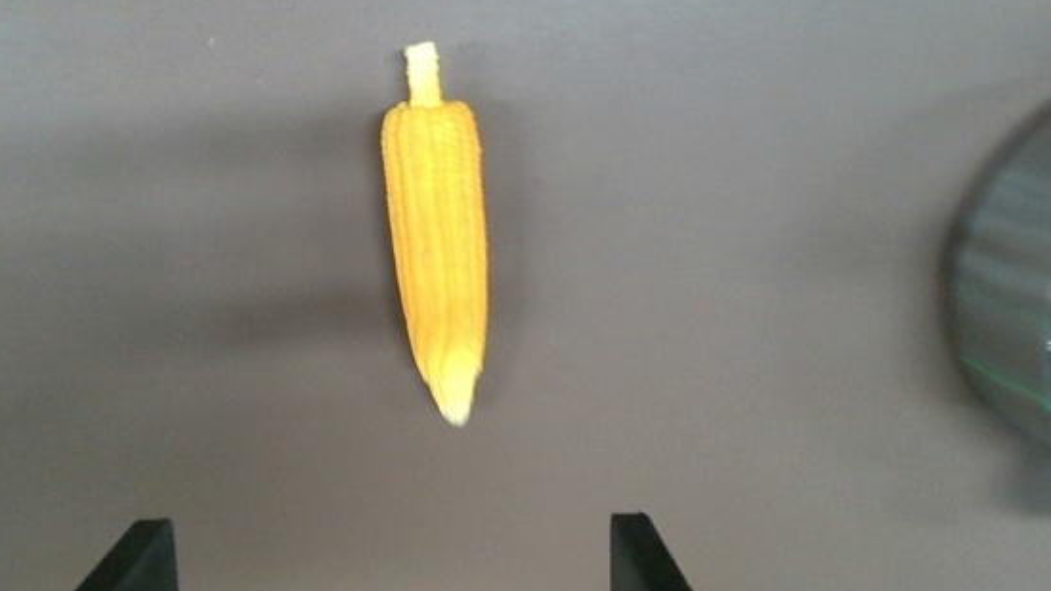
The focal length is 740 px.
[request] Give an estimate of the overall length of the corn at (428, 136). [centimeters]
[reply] It's 20.4 centimeters long.
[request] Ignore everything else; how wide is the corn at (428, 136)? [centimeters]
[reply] Probably around 4.7 centimeters.
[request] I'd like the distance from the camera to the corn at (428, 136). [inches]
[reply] Around 14.3 inches.
